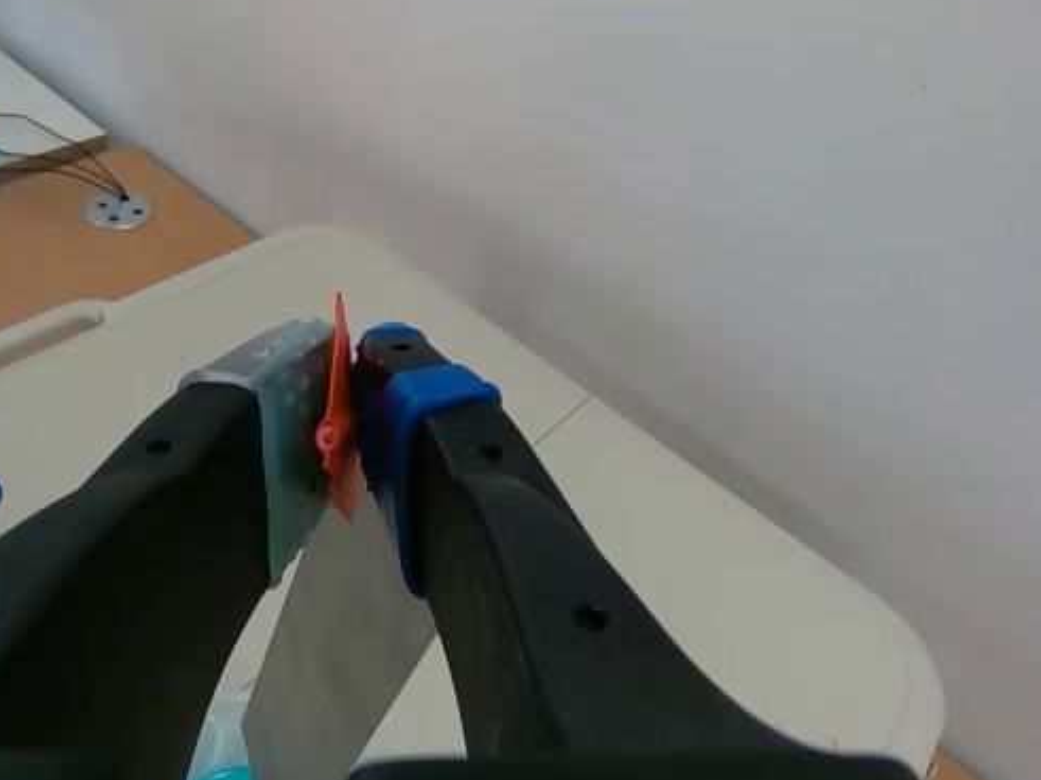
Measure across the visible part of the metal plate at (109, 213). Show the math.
True size ≈ 7.3 cm
Edge pixels: (87, 211), (151, 211)
Apparent size = 151 - 87 = 64 px
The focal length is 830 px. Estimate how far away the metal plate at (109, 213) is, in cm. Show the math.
Distance from the camera = focal length × true size / apparent size = 830 × 7.3 / 64 = 94.7 cm
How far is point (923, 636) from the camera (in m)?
0.667
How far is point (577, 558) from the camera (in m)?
0.072
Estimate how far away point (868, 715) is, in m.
0.450
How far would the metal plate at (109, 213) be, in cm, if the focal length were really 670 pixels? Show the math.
Distance from the camera = focal length × true size / apparent size = 670 × 7.3 / 64 = 76.4 cm
